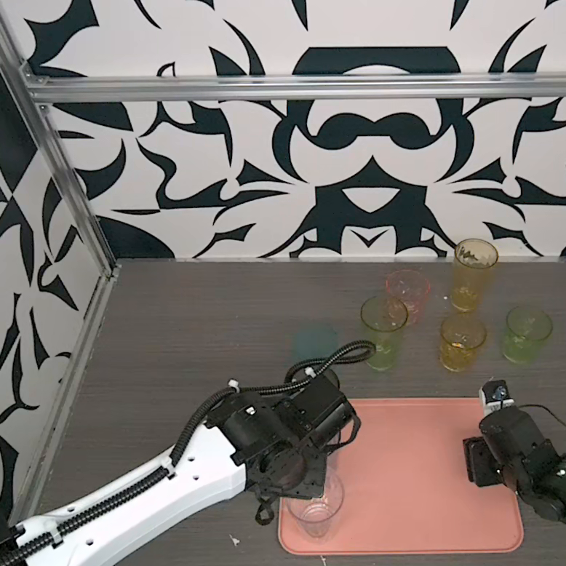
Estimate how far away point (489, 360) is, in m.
1.082
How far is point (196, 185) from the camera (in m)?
1.145
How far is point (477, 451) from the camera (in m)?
0.798
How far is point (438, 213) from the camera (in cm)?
120.6
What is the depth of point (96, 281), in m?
1.276
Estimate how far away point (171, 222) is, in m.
1.202
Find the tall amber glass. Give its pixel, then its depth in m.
(472, 275), 1.118 m
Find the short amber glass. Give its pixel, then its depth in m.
(460, 341), 1.078 m
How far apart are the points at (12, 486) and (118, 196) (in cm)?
58.9
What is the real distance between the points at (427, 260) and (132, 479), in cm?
92.9
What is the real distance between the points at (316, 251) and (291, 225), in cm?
8.6
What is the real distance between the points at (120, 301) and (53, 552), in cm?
87.4
